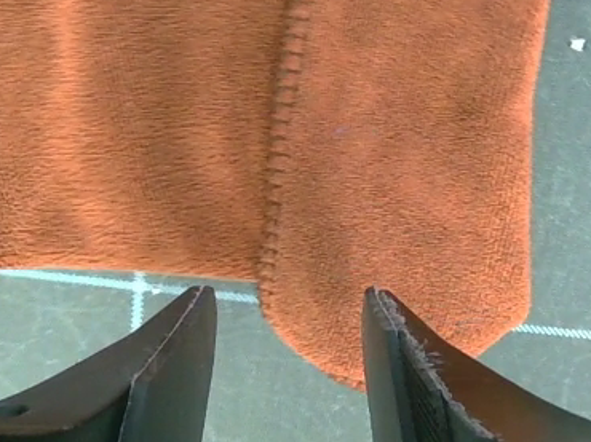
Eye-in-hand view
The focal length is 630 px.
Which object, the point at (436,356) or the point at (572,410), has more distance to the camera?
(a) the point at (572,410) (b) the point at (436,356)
a
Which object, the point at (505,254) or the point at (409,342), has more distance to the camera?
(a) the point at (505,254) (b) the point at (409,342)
a
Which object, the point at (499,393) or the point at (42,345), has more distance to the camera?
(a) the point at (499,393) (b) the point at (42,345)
b
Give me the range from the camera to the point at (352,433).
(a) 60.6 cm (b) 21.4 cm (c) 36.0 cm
b
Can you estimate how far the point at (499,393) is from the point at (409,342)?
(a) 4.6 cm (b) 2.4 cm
b
